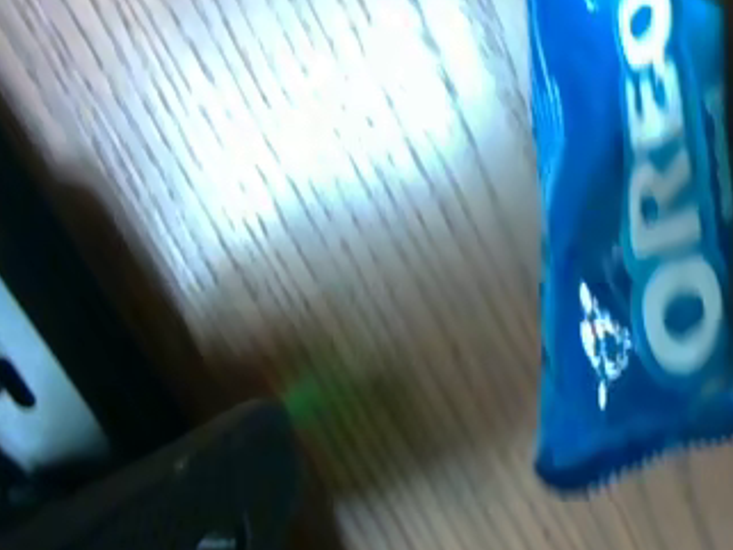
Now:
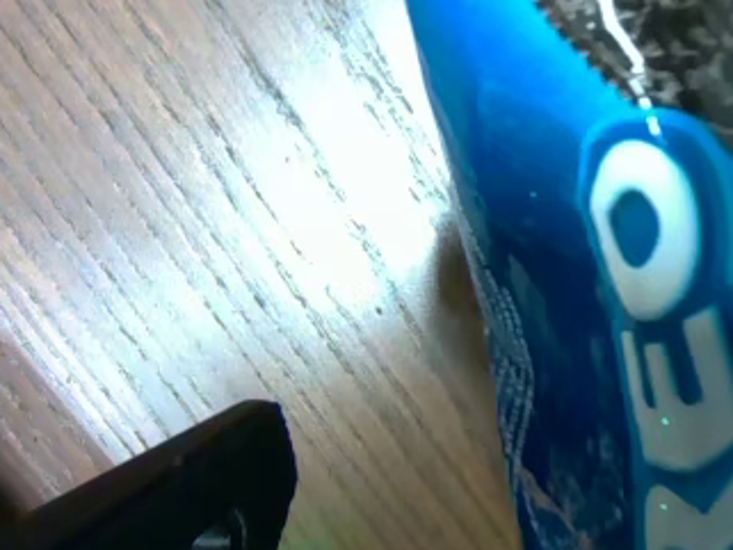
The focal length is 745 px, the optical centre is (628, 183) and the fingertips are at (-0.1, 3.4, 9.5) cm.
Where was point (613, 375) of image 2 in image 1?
[618, 99]
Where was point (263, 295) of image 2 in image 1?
[373, 118]
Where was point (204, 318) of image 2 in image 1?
[329, 137]
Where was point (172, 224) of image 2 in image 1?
[318, 65]
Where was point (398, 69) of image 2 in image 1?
out of view
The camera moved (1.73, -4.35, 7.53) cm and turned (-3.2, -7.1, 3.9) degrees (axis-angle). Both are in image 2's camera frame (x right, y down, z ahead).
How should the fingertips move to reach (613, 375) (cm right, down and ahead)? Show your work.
Match in image 1: (618, 99)
Lens distortion: small
Corrected for the turn = (618, 99) rotated by (3.2, 7.1, -3.9) degrees = (704, 54)
Shift in y = 54 − 375 = -321 px
Pixels from centre = 54 − 183 = -129 px
Depth = (focal length × move down − pixels from centre × move ahead) / shift = (745 × (-4.35) − (-129) × 7.53) / (-321) = (-3240.75 − (-971.37)) / (-321) = -2269.38 / (-321) = 7.1 cm
Right of the camera = (x − centre x) × depth / focal length = (613 − 628) × 7.1 / 745 = -0.1 cm
Down from the camera = (y − centre y) × depth / focal length = (375 − 183) × 7.1 / 745 = 1.8 cm
From the fingertips = (right, down, depth) − fingertips = (-0.1, 1.8, 7.1) − (-0.1, 3.4, 9.5) = (0.0, -1.6, -2.4) cm
Would closing now pinch that exact spot? no
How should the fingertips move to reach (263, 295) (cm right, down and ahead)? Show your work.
Match in image 1: (373, 118)
Lens distortion: small
Corrected for the turn = (373, 118) rotated by (3.2, 7.1, -3.9) degrees = (466, 93)
Shift in x = 466 − 263 = 203 px
Pixels from centre = 466 − 628 = -162 px
Depth = (focal length × move right − pixels from centre × move ahead) / shift = (745 × 1.73 − (-162) × 7.53) / 203 = (1288.85 − (-1219.86)) / 203 = 2508.71 / 203 = 12.4 cm
Right of the camera = (x − centre x) × depth / focal length = (263 − 628) × 12.4 / 745 = -6.1 cm
Down from the camera = (y − centre y) × depth / focal length = (295 − 183) × 12.4 / 745 = 1.9 cm
From the fingertips = (right, down, depth) − fingertips = (-6.1, 1.9, 12.4) − (-0.1, 3.4, 9.5) = (-6.0, -1.5, 2.9) cm
Would closing now pinch that exact spot? no
